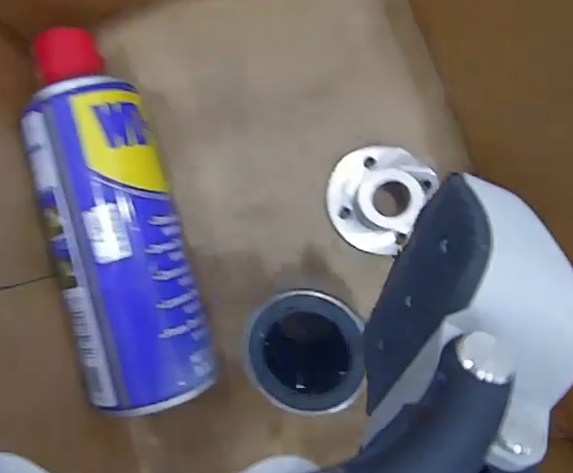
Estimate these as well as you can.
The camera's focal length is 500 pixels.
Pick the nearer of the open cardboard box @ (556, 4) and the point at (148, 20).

The open cardboard box @ (556, 4) is nearer the lens.

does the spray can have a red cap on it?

yes, the cap on the spray can is red.

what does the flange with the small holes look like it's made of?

shiny silver metal

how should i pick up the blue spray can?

grip it around the middle of its body and avoid squeezing or pulling on the cap.

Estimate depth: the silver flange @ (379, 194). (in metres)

Depth: 0.277 m.

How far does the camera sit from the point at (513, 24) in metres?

Estimated at 0.197 m.

